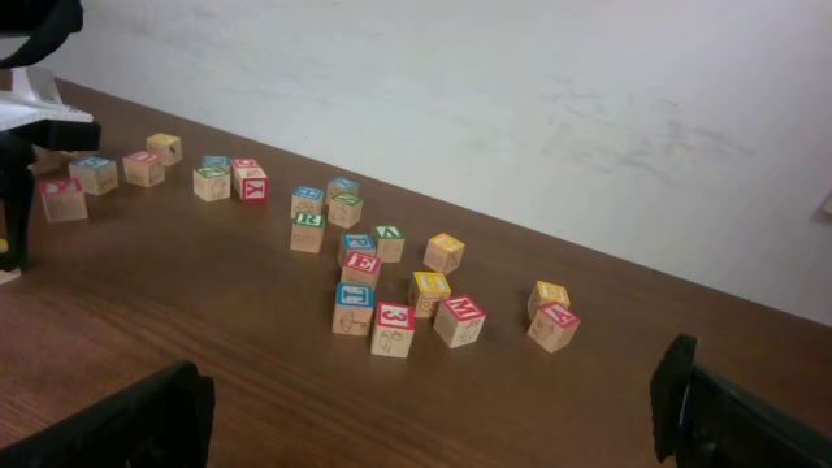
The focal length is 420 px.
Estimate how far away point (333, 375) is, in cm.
31.1
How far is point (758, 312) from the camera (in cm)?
54.5
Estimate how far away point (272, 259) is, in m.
0.421
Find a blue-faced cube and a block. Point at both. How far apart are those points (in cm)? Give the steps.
Blue-faced cube: pixel (307, 196), depth: about 48.5 cm
Block: pixel (394, 329), depth: about 32.7 cm
Difference in the image plane: about 15.8 cm
Depth difference = 48.5 - 32.7 = 15.8 cm
Distance = sqrt(difference in the image plane^2 + depth difference^2) = sqrt(15.8^2 + 15.8^2) = 22.3 cm
